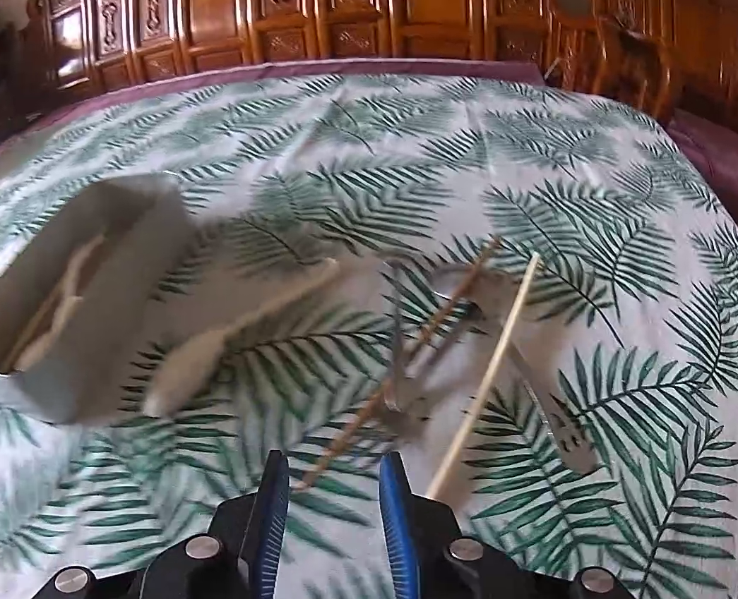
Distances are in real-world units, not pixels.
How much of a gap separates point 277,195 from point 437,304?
0.621ft

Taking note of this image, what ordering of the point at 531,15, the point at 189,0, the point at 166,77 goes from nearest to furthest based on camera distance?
the point at 531,15 → the point at 189,0 → the point at 166,77

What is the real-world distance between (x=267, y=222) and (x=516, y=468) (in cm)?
26.3

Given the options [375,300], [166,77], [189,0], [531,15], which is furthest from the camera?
[166,77]

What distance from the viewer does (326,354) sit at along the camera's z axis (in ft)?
0.82

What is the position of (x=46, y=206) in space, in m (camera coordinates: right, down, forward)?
(-0.405, -0.136, 0.439)

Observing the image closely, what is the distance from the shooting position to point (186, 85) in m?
1.15

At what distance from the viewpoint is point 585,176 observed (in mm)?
396

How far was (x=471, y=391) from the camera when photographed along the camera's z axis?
227 millimetres

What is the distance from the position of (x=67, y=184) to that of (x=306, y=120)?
335 mm

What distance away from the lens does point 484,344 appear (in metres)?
0.25

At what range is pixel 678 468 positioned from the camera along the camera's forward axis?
0.601 feet

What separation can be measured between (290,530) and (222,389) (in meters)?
0.09

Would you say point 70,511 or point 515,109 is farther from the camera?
point 515,109

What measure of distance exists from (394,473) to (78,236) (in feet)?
1.21

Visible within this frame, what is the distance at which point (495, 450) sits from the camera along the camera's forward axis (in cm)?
20.2

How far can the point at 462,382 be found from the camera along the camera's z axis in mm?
231

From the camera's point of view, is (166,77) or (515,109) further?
(166,77)

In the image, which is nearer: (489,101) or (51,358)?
(51,358)

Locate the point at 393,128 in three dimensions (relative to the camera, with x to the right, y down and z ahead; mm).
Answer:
(31, -198, 473)

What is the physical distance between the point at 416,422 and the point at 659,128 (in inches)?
25.21

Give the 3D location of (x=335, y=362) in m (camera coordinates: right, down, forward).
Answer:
(-0.019, 0.036, 0.245)

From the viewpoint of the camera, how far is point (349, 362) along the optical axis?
244mm
